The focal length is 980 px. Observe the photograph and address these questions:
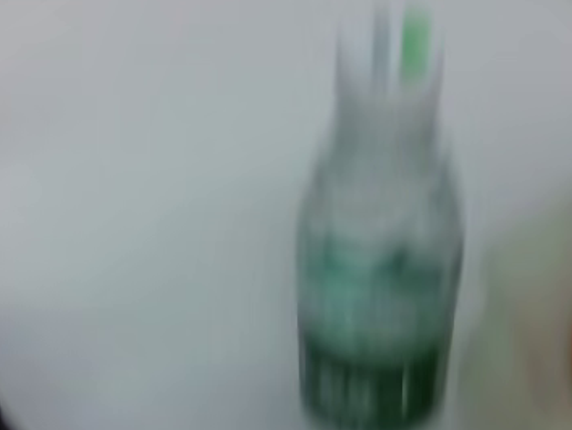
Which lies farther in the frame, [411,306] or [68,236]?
[68,236]

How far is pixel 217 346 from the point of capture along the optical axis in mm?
424

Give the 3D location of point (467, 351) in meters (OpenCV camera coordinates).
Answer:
(0.078, 0.059, 0.418)

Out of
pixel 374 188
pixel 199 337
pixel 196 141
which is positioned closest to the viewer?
pixel 374 188

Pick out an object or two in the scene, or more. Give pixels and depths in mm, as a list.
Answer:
- bottle (378,293): 327 mm

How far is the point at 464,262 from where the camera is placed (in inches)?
17.75

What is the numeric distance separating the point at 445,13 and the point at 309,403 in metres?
0.28

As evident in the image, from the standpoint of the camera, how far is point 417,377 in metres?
0.35

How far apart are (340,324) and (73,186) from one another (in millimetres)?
205

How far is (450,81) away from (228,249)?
0.17 meters

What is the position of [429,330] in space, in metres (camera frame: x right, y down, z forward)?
(0.050, 0.041, 0.342)

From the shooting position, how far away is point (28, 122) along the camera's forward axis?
0.53 metres

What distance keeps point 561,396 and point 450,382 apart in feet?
0.15

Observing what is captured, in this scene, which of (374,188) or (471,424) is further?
(471,424)

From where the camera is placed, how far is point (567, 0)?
0.58m

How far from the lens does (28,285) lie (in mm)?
451

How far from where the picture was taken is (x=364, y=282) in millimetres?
326

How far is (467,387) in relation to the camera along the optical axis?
40.5 centimetres
